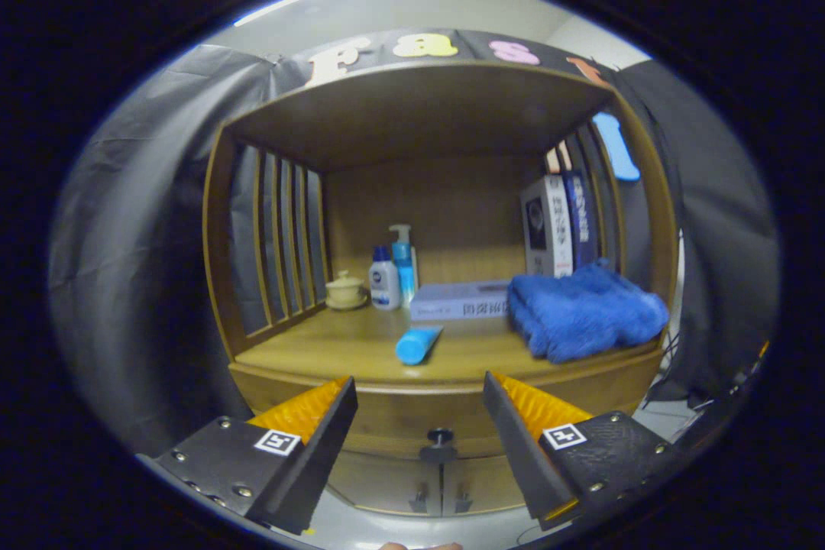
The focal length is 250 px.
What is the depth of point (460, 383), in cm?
20.5
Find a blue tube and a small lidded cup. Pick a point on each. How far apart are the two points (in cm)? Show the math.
Blue tube: at (418, 344), depth ≈ 23.5 cm
Small lidded cup: at (345, 290), depth ≈ 46.6 cm
Offset across the image ≈ 15.3 cm
Depth offset = 46.6 - 23.5 = 23.1 cm
Straight-line distance = √(offset across the image² + depth offset²) = √(15.3² + 23.1²) = 27.7 cm
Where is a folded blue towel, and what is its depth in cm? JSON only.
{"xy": [584, 309], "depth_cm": 20.0}
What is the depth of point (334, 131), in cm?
32.0
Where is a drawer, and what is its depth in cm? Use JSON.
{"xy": [415, 416], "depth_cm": 20.2}
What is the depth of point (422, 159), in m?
0.498
